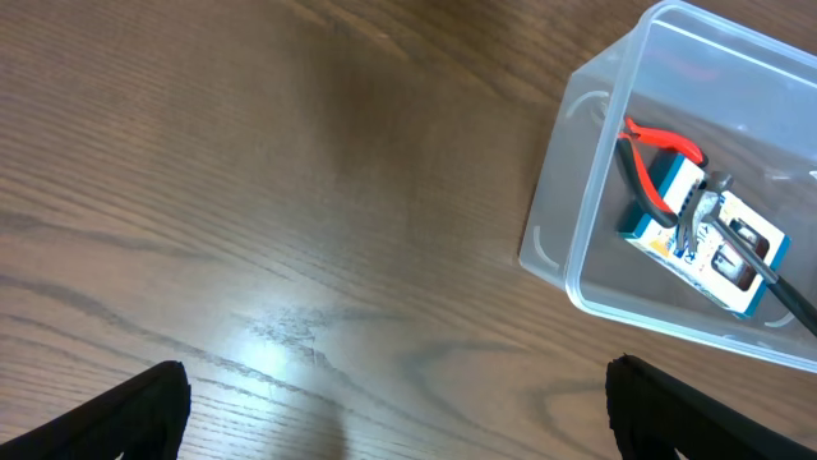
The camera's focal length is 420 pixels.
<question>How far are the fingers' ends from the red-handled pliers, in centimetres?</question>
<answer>33.3 centimeters</answer>
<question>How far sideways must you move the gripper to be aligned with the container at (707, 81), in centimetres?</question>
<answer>Right by 21.5 centimeters</answer>
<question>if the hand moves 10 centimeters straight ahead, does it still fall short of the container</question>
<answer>Yep</answer>
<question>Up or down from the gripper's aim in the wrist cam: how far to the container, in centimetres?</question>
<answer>Up by 3.8 centimeters</answer>
